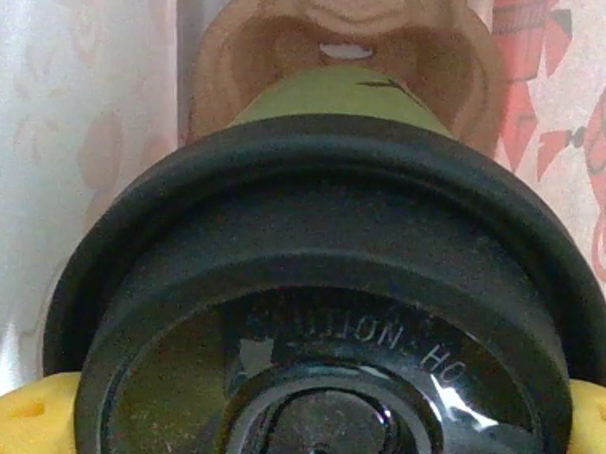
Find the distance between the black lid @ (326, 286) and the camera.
7.4 cm.

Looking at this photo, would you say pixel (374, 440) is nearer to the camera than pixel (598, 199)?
Yes.

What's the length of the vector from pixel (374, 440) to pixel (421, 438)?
0.7 cm.

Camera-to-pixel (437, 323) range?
7.6 cm.

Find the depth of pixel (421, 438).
8.0 cm.

